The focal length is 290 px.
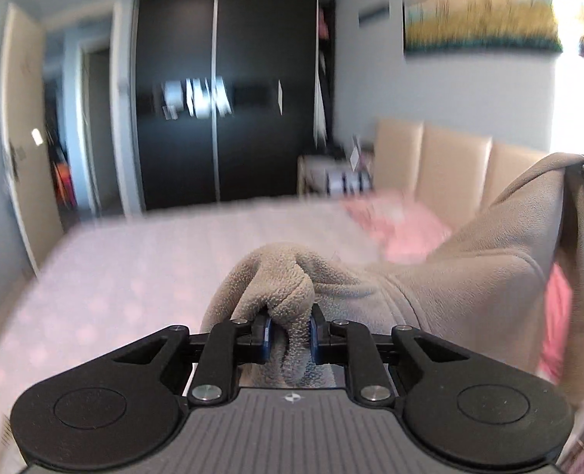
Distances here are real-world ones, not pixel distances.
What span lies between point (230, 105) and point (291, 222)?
1.391 meters

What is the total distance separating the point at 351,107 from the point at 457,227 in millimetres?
1466

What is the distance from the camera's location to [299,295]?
118mm

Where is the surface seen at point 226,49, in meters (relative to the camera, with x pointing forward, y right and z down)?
(1.994, -0.564, -1.595)

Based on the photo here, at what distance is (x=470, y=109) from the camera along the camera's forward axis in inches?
42.05

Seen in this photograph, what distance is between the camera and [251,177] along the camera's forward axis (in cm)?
251.9

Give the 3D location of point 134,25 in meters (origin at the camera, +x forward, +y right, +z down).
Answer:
(1.650, -1.378, -1.822)

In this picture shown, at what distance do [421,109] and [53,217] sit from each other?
10.193 ft

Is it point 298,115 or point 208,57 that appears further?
point 298,115

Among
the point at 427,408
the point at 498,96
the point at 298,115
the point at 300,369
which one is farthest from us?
the point at 298,115

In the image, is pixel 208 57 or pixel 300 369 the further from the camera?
pixel 208 57

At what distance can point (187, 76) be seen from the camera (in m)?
2.023

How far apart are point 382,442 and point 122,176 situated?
2683 mm

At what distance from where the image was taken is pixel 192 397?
2.20 inches

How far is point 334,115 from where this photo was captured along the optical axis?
249.2 cm

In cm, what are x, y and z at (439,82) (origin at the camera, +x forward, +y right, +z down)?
(120.8, 79.2, -83.4)

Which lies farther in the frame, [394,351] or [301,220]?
[301,220]

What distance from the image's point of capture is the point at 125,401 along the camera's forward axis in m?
0.049

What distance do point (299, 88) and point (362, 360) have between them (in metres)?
2.619

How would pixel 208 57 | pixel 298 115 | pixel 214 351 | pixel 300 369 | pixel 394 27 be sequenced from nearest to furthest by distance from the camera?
1. pixel 214 351
2. pixel 300 369
3. pixel 394 27
4. pixel 208 57
5. pixel 298 115

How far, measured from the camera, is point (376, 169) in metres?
1.832

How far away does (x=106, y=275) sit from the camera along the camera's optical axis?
99.4 cm

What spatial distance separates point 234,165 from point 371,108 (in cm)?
127.4
